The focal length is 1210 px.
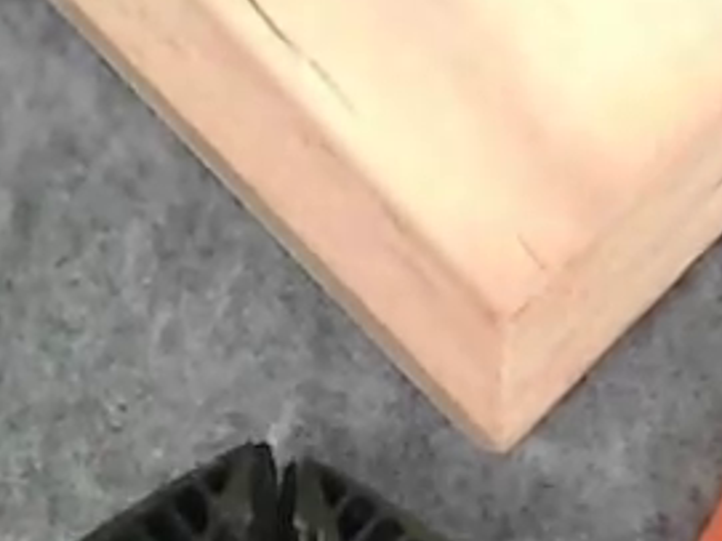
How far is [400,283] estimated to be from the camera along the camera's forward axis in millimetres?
134

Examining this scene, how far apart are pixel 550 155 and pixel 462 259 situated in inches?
0.67

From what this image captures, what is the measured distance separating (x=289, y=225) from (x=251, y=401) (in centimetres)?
2.2

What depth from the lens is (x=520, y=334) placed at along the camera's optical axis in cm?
13.6

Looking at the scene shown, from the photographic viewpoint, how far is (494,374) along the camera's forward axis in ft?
0.44

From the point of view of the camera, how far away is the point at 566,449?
0.15 m

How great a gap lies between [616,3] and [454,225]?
3.5cm

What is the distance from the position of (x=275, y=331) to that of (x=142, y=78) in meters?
0.03

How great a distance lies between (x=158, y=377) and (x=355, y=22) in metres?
0.05

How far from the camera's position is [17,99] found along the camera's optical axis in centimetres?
13.7

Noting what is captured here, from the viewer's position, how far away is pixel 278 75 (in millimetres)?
141

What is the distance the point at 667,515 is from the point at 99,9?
0.292 ft

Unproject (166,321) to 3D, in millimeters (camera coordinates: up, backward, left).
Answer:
(-6, -138, 22)

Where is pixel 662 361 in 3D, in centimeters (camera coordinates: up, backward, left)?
(-1.1, -14.9, -3.7)

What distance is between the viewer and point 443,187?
144mm

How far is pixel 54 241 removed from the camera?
0.448 ft

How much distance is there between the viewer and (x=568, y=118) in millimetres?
148

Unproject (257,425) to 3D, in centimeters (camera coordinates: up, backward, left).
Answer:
(-1.8, -13.9, 1.2)
